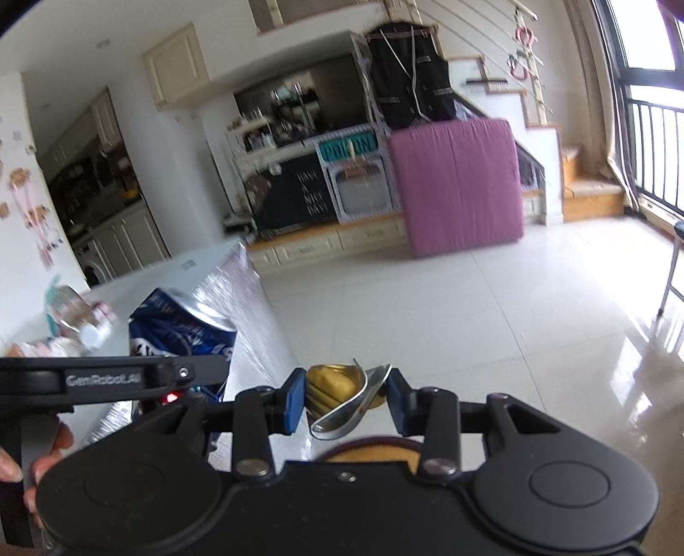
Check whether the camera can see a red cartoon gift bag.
no
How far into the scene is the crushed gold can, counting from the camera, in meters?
~0.12 m
